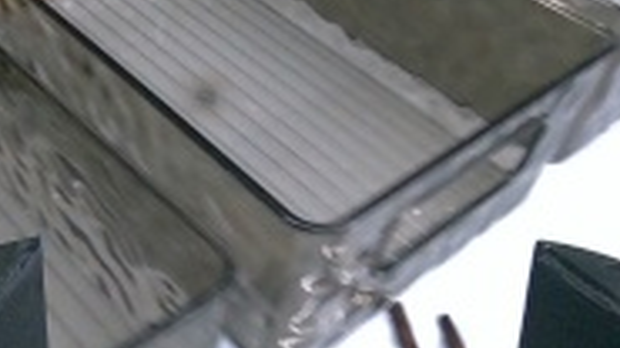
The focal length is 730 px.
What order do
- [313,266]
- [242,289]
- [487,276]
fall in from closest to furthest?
[313,266] < [242,289] < [487,276]

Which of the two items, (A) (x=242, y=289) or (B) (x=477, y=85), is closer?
(A) (x=242, y=289)

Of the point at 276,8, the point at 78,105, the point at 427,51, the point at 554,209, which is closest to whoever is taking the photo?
the point at 78,105

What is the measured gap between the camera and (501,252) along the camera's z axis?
0.963 ft

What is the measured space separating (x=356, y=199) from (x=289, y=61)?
0.092 meters

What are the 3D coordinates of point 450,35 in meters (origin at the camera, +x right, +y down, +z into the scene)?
(0.059, -0.058, 0.326)

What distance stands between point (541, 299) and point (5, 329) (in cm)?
6.6

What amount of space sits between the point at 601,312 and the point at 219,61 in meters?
0.286

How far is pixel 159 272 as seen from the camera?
20.4cm

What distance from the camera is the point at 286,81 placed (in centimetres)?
34.8

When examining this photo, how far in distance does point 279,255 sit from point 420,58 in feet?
0.579

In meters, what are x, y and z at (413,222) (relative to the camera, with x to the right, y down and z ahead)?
(0.034, 0.017, 0.247)

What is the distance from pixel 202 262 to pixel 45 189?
9.2 centimetres

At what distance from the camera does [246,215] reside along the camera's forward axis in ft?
0.651

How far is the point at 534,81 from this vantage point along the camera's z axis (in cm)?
31.0

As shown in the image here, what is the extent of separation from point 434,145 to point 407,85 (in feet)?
0.123

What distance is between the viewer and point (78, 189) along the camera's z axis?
0.721ft

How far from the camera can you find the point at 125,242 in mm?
212

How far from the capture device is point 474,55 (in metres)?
0.324

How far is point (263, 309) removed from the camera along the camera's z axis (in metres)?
0.217

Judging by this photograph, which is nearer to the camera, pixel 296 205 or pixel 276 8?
pixel 296 205

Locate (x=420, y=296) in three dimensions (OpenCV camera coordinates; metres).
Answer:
(0.040, 0.045, 0.272)
